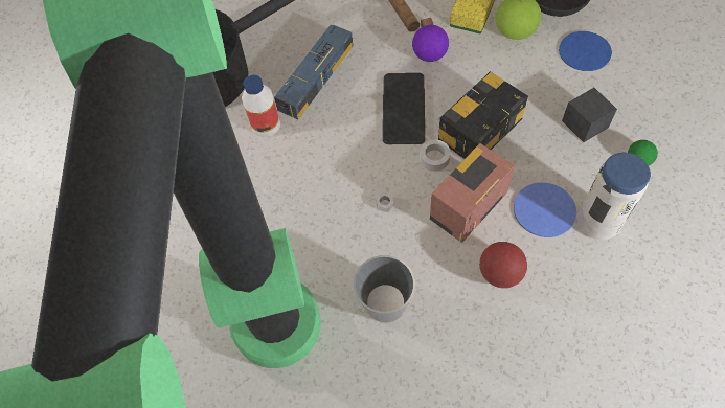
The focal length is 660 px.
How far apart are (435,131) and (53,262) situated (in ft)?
2.578

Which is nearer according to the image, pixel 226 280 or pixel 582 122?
pixel 226 280

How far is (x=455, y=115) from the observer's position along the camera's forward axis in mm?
1053

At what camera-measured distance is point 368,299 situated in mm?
982

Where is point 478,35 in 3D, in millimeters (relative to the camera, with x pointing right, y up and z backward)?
(212, 308, -1214)

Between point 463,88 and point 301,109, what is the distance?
0.932ft

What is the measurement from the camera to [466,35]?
121.6 cm

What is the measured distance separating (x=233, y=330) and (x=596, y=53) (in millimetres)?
774

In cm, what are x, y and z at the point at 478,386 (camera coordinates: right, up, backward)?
(15.8, -24.8, -91.9)

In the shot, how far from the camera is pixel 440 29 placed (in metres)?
1.149

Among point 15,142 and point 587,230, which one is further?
point 15,142

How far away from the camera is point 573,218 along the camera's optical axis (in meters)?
1.027

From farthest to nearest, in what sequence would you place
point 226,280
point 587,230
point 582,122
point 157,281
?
point 582,122 > point 587,230 > point 226,280 > point 157,281

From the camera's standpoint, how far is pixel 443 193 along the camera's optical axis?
969mm

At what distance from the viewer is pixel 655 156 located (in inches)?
40.84

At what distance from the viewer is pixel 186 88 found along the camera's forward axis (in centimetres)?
51.6

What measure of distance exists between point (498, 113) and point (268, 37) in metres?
0.468
